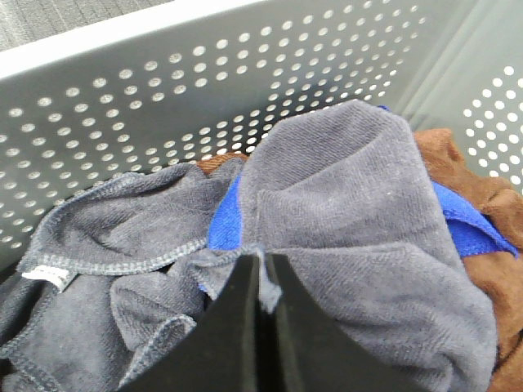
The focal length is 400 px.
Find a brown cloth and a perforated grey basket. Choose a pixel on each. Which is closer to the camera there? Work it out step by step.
Brown cloth: pixel (209, 165), depth ≈ 24.5 cm
Perforated grey basket: pixel (142, 98), depth ≈ 17.4 cm
Depths: 17.4 < 24.5
Closer to the camera: perforated grey basket
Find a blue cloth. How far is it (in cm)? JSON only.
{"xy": [475, 236], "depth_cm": 19.4}
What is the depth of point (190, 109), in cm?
19.7
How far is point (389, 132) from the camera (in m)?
0.176
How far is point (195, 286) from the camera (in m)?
0.197
